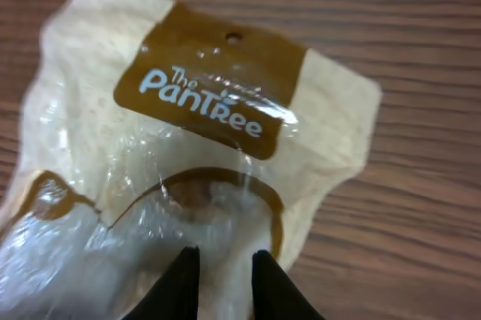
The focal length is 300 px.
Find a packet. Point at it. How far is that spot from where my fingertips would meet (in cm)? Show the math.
Where the fingertips would meet: at (228, 264), depth ≈ 9.5 cm
Packet: at (197, 123), depth ≈ 13.5 cm
Ahead = object depth − fingertip depth = 13.5 − 9.5 = 4.0 cm
Right of the fingertips ≈ -1.4 cm
Down from the fingertips ≈ -4.8 cm
Straight-line distance = √(ahead² + right² + down²) = √(4.0² + (-1.4)² + (-4.8)²) = 6.4 cm
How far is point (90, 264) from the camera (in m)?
0.129
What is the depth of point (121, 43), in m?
0.139
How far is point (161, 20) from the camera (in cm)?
14.1
